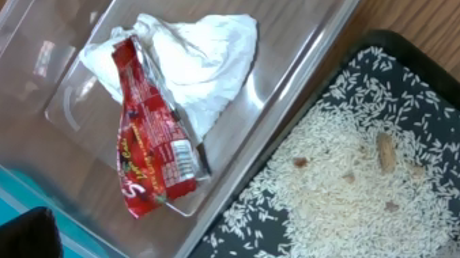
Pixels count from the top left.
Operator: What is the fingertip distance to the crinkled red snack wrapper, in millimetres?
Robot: Approximately 264 mm.
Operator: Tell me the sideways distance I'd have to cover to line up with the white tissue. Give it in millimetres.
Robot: Around 55 mm to the left.
